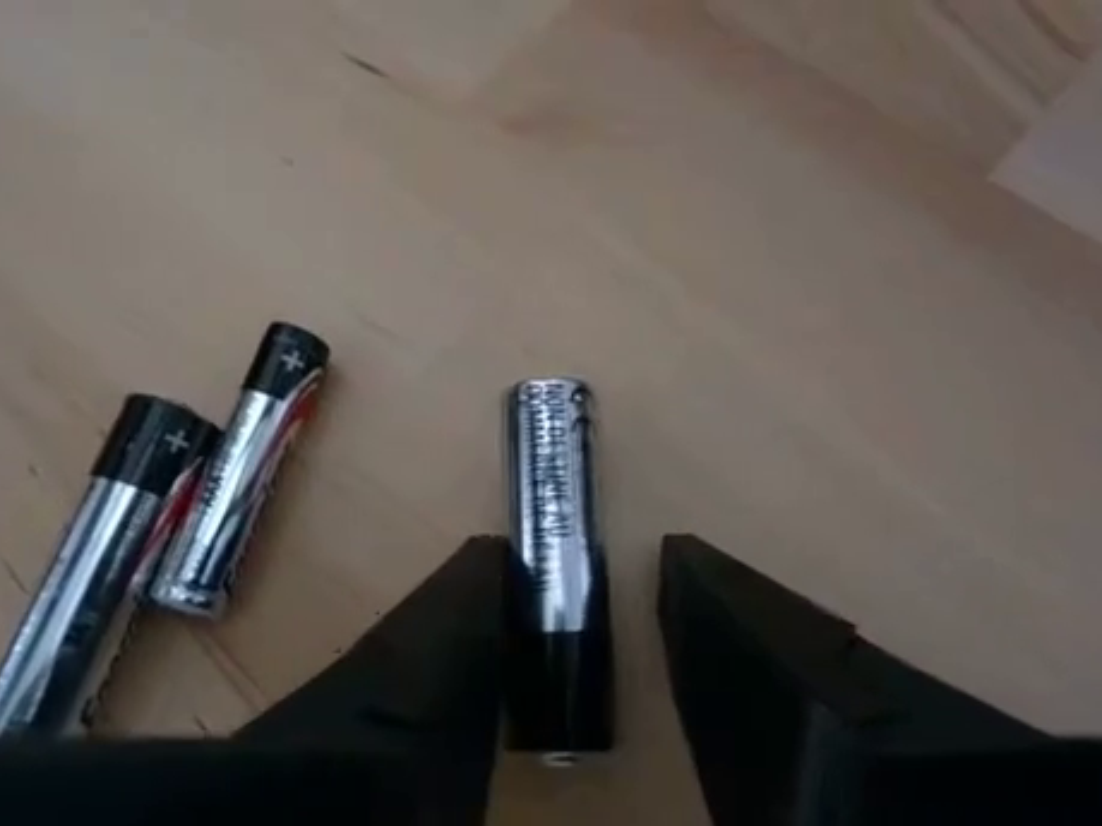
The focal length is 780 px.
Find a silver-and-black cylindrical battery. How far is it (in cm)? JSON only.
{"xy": [75, 627], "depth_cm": 9.8}
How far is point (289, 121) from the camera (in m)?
0.134
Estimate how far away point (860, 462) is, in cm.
11.1
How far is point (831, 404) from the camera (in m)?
0.114
